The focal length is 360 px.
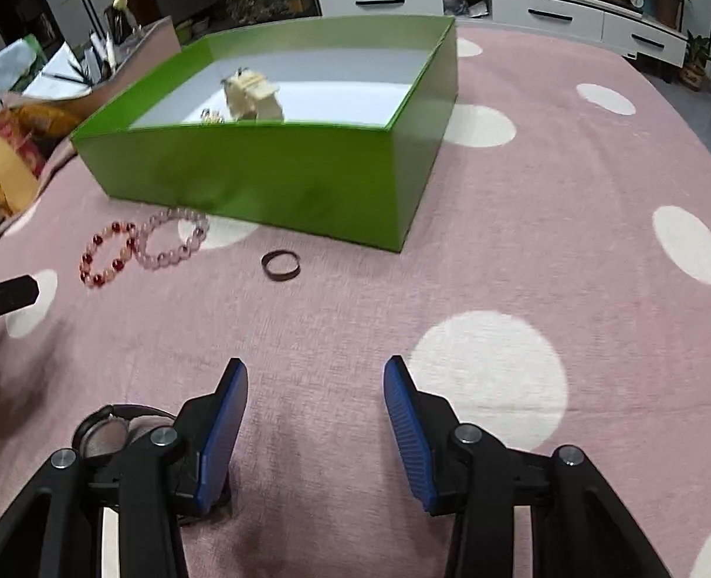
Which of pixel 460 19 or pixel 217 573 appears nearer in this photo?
pixel 217 573

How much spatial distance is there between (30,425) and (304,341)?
7.54 inches

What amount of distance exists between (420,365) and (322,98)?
0.873ft

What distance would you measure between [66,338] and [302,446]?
17.9 centimetres

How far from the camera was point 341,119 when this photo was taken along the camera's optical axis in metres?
0.28

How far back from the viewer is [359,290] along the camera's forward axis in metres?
0.18

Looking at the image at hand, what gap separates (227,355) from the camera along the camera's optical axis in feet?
0.55

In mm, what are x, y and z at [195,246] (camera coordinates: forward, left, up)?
(212, 101, 26)

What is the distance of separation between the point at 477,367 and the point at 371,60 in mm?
285

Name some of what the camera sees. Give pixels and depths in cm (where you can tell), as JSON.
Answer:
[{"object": "green box", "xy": [277, 175], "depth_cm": 17.2}, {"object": "white TV cabinet", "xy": [498, 12], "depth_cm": 123.2}, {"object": "small dark ring", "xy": [281, 265]}, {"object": "dark watch", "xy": [111, 431], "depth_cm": 12.7}, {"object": "cream watch", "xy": [251, 95], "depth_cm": 22.0}]

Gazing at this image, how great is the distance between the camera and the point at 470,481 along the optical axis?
0.07 metres

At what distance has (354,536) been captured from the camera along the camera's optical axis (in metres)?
0.12

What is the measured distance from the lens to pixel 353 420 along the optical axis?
0.14 meters

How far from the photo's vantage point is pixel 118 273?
211 millimetres

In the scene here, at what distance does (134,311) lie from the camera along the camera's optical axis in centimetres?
19.0

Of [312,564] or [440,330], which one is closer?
[312,564]

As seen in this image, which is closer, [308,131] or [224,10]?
[308,131]

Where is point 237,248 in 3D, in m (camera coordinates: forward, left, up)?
(0.208, 0.070, 0.024)
